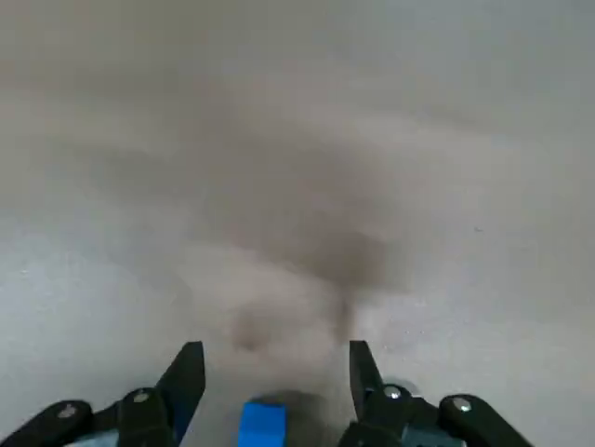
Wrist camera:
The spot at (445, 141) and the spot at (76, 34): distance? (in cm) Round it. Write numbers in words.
Sixteen centimetres
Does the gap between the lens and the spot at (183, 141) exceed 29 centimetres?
No
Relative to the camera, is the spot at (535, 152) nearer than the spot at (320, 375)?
Yes
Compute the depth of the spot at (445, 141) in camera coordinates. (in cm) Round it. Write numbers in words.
Fifteen centimetres
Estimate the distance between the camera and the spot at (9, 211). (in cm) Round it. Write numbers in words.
Sixteen centimetres
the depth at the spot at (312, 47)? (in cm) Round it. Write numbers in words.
Fourteen centimetres
